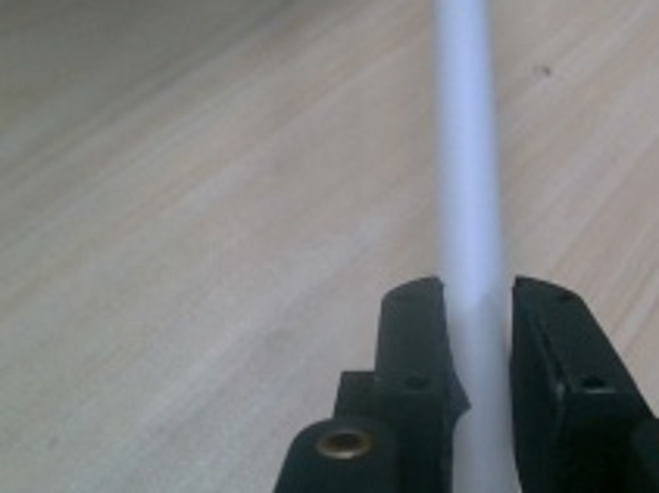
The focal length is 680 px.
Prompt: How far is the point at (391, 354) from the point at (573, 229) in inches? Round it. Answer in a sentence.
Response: Going straight from the point at (391, 354) to the point at (573, 229) covers 5 inches.

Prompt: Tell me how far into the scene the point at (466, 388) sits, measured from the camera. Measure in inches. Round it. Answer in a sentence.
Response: From the lens, the point at (466, 388) is about 4 inches away.

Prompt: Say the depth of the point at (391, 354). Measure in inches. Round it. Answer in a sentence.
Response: The range from the camera to the point at (391, 354) is 3 inches.

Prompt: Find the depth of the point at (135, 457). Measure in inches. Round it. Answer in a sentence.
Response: The camera sees the point at (135, 457) at a depth of 5 inches.

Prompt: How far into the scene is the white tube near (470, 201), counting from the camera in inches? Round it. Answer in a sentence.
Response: The distance from the camera to the white tube near (470, 201) comes out to 4 inches.

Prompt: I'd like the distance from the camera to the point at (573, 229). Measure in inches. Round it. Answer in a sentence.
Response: The range from the camera to the point at (573, 229) is 7 inches.

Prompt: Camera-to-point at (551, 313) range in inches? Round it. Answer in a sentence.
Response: The point at (551, 313) is at a depth of 3 inches.

